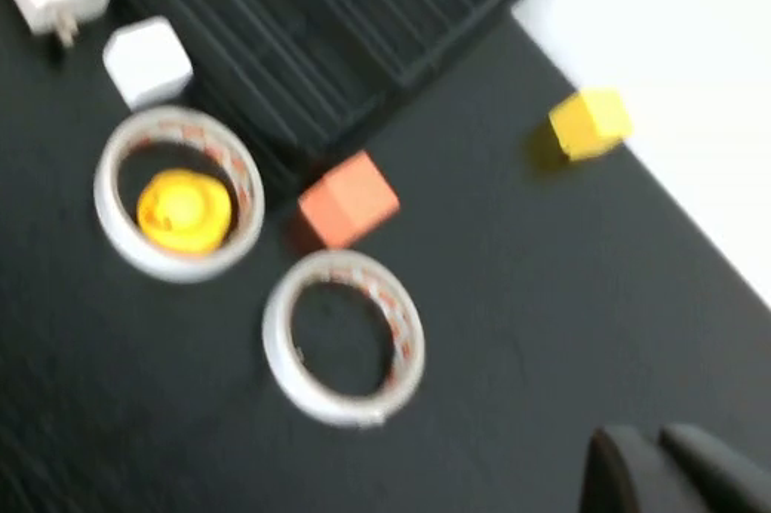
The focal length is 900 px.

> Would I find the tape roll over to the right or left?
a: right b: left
b
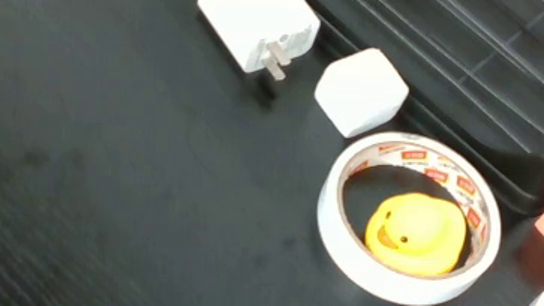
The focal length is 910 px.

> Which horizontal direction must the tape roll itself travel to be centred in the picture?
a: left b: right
a
